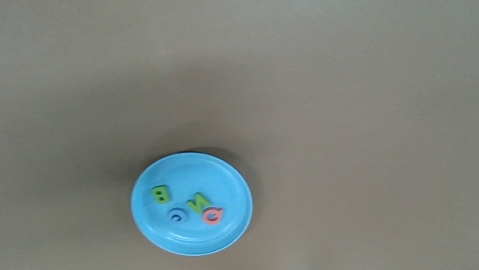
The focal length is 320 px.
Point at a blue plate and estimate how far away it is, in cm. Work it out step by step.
Position in the image: (191, 199)
Opposite edges: (131, 204), (251, 204)
Apparent size = 251 - 131 = 120 px
True size ~ 19.7 cm
Distance = focal length * true size / apparent size = 320 * 19.7 / 120 = 52.5 cm
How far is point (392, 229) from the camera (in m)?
0.616
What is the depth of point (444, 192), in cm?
59.3
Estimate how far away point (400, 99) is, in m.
0.513
